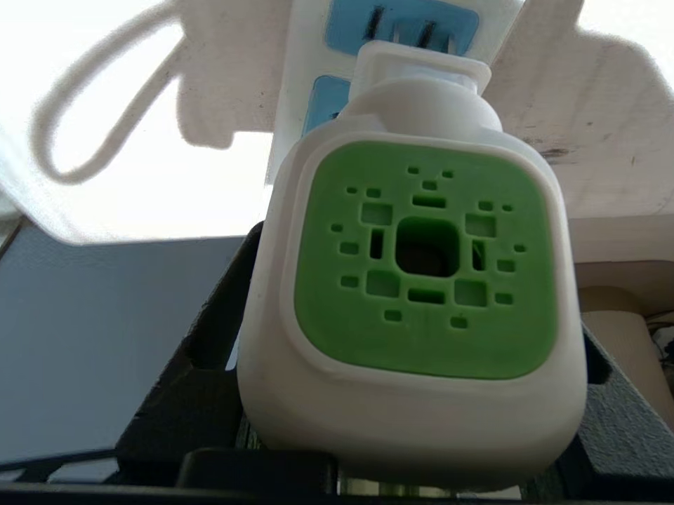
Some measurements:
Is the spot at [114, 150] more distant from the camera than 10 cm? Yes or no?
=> yes
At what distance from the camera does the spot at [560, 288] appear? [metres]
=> 0.070 m
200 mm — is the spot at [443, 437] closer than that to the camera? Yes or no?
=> yes
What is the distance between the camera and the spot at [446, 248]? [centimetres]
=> 7.5 cm
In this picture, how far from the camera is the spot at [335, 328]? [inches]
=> 2.6 in
